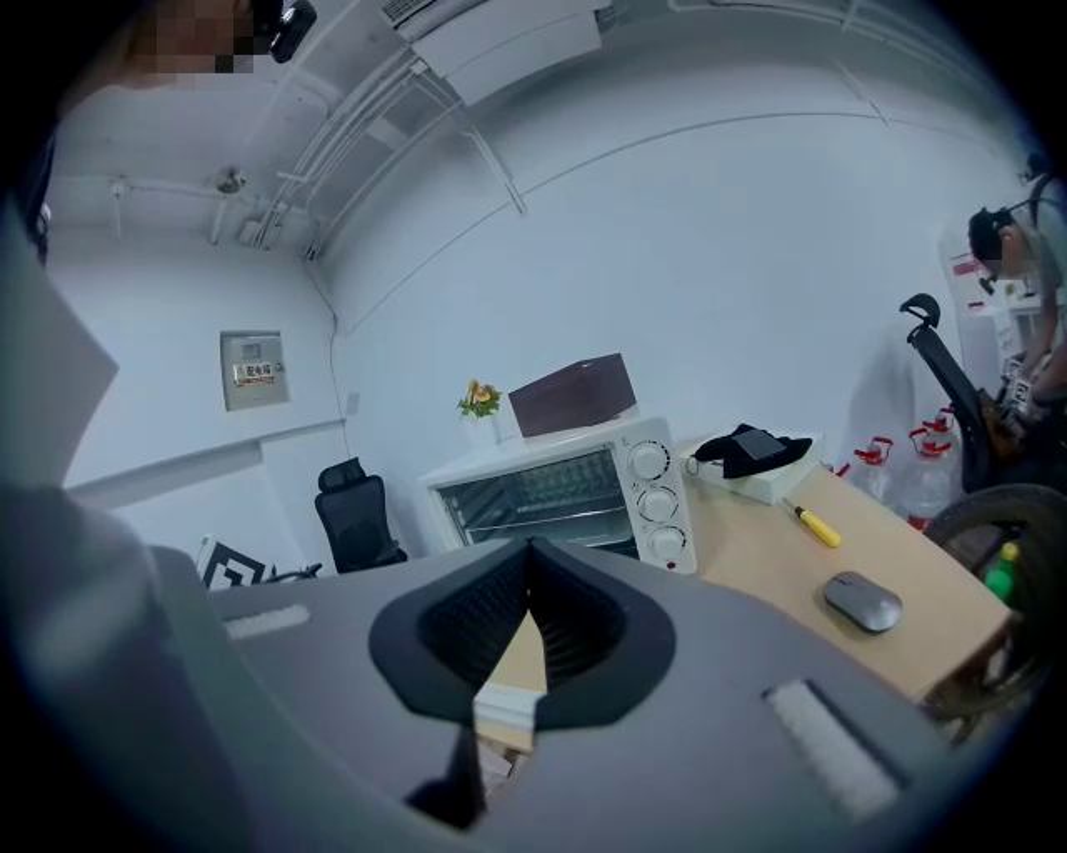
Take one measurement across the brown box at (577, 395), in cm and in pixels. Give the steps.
Real size ≈ 22.2 cm
Opposite edges: (515, 417), (628, 379)
Size in the image = √((628 − 515)² + (417 − 379)²) = 119 px
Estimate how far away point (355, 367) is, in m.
1.659
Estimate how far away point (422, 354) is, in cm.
140.2
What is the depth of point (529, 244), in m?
1.082
